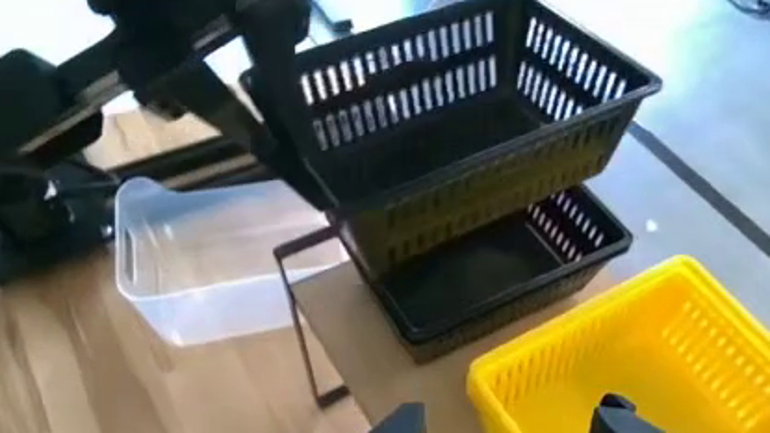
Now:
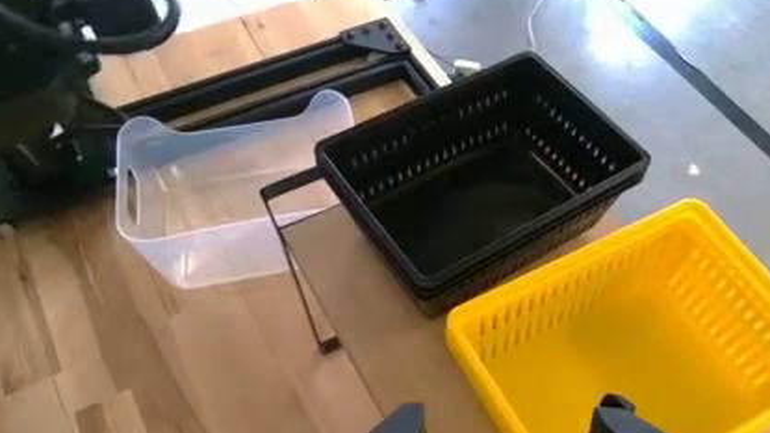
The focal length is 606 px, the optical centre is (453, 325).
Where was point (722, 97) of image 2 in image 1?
[674, 158]
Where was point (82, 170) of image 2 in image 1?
[74, 229]
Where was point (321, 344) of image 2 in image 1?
[320, 399]
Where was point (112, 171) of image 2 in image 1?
[106, 230]
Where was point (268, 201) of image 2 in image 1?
[281, 259]
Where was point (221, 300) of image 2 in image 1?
[216, 356]
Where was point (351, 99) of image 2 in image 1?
hidden
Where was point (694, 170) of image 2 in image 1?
[652, 226]
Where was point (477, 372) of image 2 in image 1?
[500, 419]
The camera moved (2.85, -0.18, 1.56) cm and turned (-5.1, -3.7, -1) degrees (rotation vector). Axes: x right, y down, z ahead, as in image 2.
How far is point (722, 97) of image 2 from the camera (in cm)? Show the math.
In image 1: (674, 158)
Lens distortion: small
Corrected for the turn = (674, 158) rotated by (5.1, 3.7, 1) degrees = (730, 97)
Parallax in x = 730 - 722 = 8 px, too small to triangulate
Depth by eye ≈ 203.8 cm
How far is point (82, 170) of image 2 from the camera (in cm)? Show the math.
In image 1: (74, 229)
Lens distortion: small
Corrected for the turn = (74, 229) rotated by (5.1, 3.7, 1) degrees = (122, 171)
Parallax in x = 122 - 82 = 40 px
Pixels from centre = 122 - 453 = -331 px
Depth = (focal length × move right - pixels from centre × move ahead) / parallax = (606 × 2.85 - (-331) × 1.56) / 40 = (1727.1 - (-516.36)) / 40 = 2243.46 / 40 = 56.1 cm
